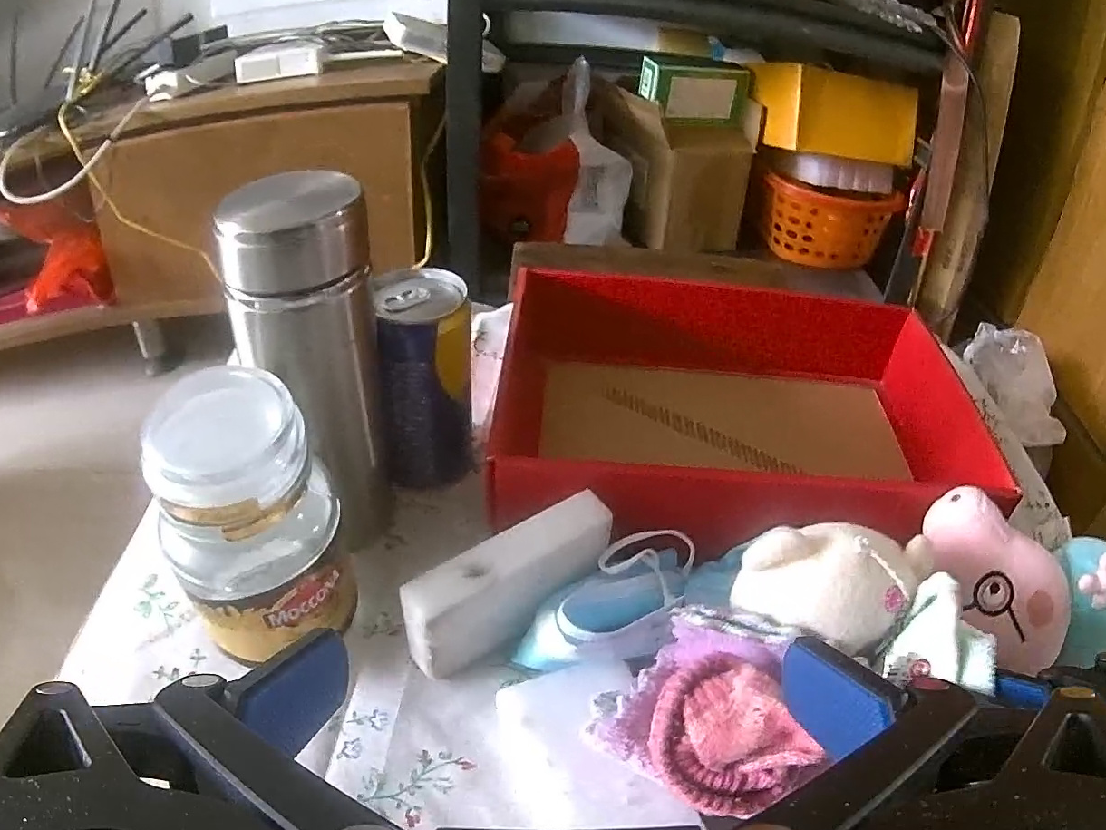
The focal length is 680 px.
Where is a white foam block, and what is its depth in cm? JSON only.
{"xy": [472, 603], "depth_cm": 27.2}
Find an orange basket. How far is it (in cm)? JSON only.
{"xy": [810, 227], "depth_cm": 85.1}
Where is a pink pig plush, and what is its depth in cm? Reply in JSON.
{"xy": [1012, 579], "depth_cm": 27.1}
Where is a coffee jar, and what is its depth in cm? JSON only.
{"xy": [236, 481], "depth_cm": 21.4}
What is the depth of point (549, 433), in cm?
42.4
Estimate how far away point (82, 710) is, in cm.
7.3
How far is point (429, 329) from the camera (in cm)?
30.9
